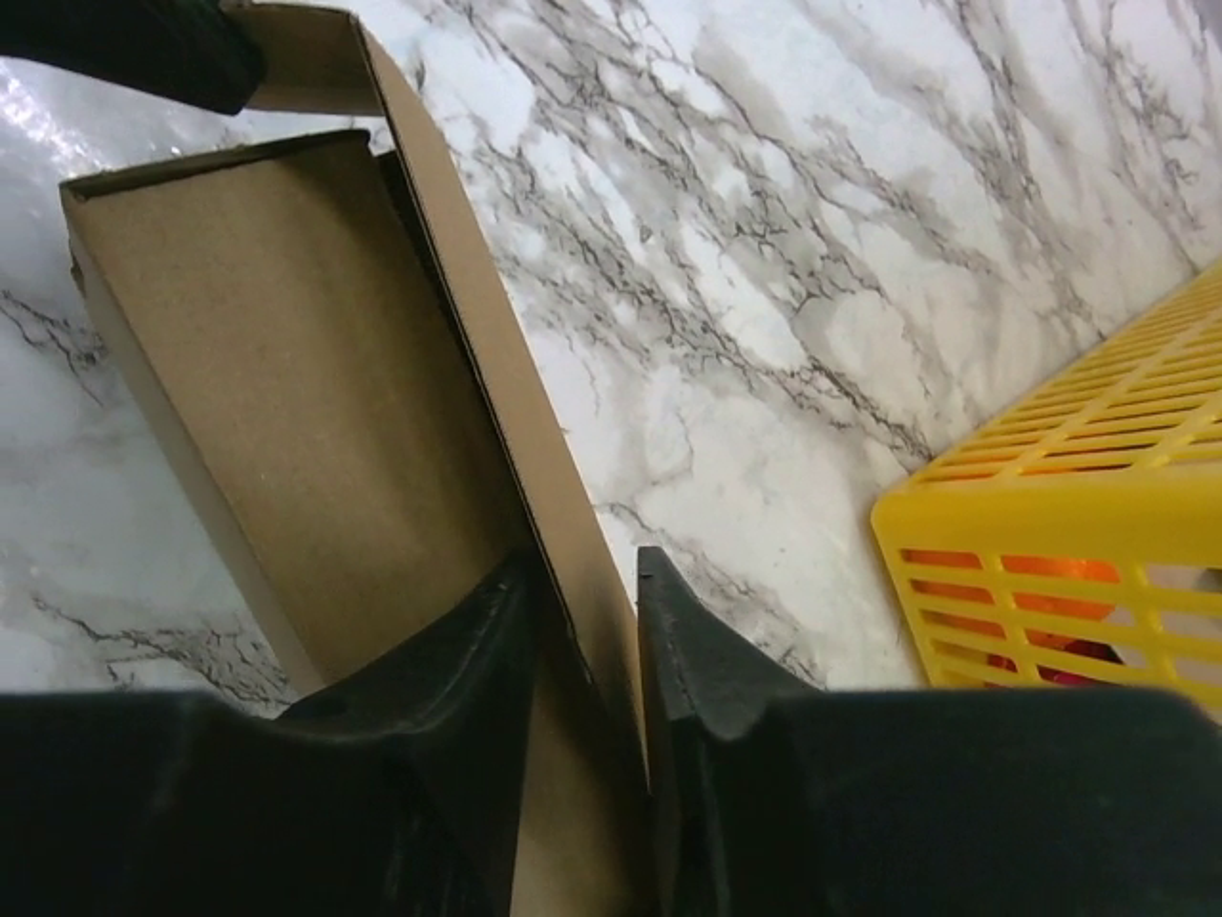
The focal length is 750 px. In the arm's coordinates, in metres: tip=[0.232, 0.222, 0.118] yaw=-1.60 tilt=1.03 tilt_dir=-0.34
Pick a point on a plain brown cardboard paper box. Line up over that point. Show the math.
Plain brown cardboard paper box: pixel (333, 377)
Where the gripper would land: (585, 561)
Offset right in the image ≈ -0.048 m
Offset up in the image ≈ 0.034 m
Image right, in the arm's axes = (cos(yaw), sin(yaw)) = (cos(-1.60), sin(-1.60)) = (-0.029, -1.000)
Image up, in the arm's axes = (-sin(yaw), cos(yaw)) = (1.000, -0.029)
Move = offset right * image right + offset up * image up = -0.048 * (-0.029, -1.000) + 0.034 * (1.000, -0.029) = (0.035, 0.047) m
New position = tip + move = (0.232, 0.222) + (0.035, 0.047) = (0.267, 0.269) m
Distance to move = sqrt(0.035^2 + 0.047^2) = 0.059 m
Lined up to begin with (within 0.02 m)? 0.059 >= 0.02, so no
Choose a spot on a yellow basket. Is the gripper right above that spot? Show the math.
Yellow basket: pixel (1054, 549)
Where the gripper would land: (585, 561)
Offset right in the image ≈ 0.164 m
Offset up in the image ≈ -0.002 m
Image right, in the arm's axes = (cos(yaw), sin(yaw)) = (cos(-1.60), sin(-1.60)) = (-0.029, -1.000)
Image up, in the arm's axes = (-sin(yaw), cos(yaw)) = (1.000, -0.029)
Move = offset right * image right + offset up * image up = 0.164 * (-0.029, -1.000) + (-0.002) * (1.000, -0.029) = (-0.007, -0.164) m
New position = tip + move = (0.232, 0.222) + (-0.007, -0.164) = (0.225, 0.058) m
Distance to move = sqrt((-0.007)^2 + (-0.164)^2) = 0.164 m
Lined up (within 0.02 m)? 0.164 >= 0.02, so no
